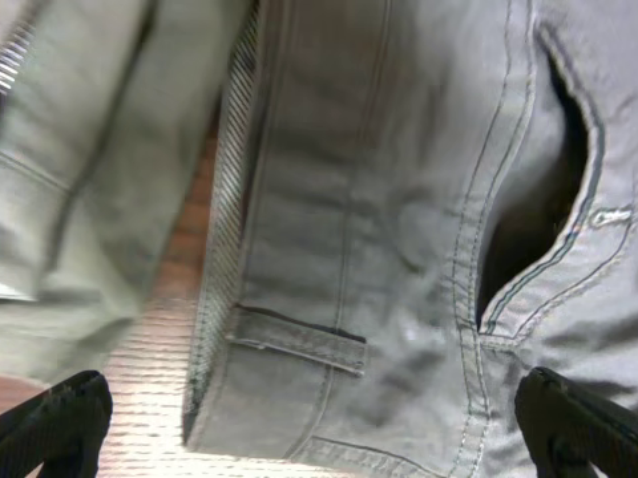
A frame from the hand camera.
Tell me the distance between the camera and the surface at [172, 187]. -> Approximately 6in
How much distance separates the camera from the surface at [84, 57]? -> Approximately 5in
So how far away from us is the surface at [84, 393] in this picture? -> Approximately 3in
